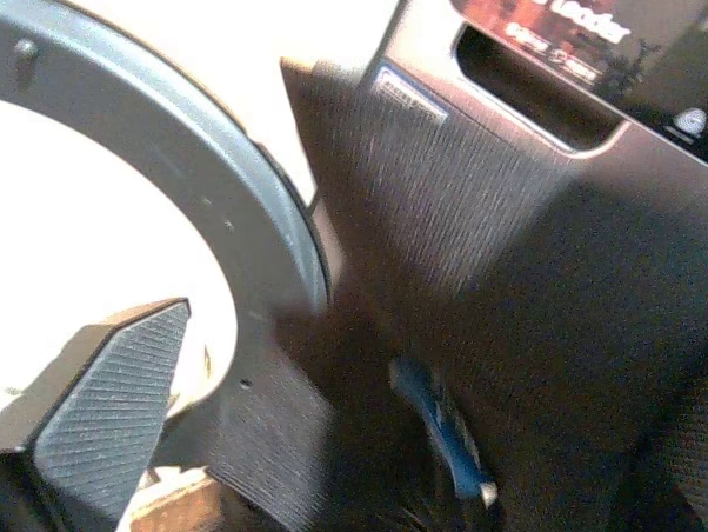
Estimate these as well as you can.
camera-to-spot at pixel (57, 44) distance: 21.5 cm.
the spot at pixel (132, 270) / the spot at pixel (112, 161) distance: 7.1 cm.
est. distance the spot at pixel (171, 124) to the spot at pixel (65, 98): 5.3 cm.
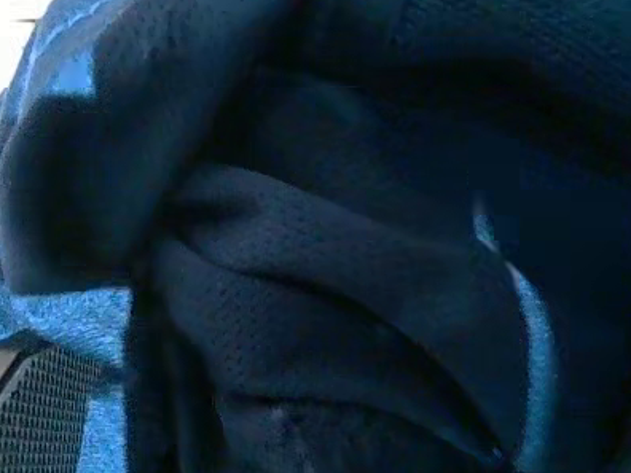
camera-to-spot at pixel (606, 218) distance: 9.4 cm.
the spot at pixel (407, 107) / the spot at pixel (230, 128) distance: 2.5 cm.
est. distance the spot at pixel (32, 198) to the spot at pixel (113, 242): 1.2 cm.
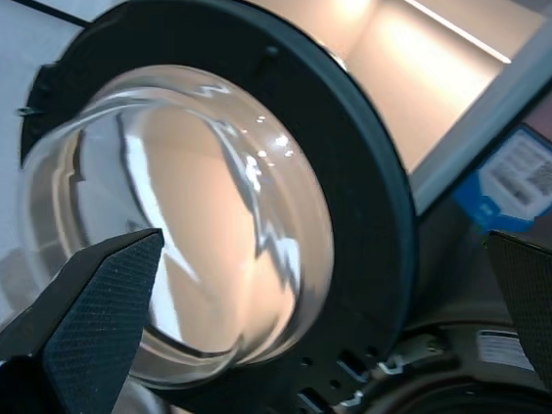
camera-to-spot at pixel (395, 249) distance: 27.6 cm.
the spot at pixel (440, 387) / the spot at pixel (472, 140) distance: 20.4 cm.
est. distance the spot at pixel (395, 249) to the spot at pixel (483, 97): 13.0 cm.
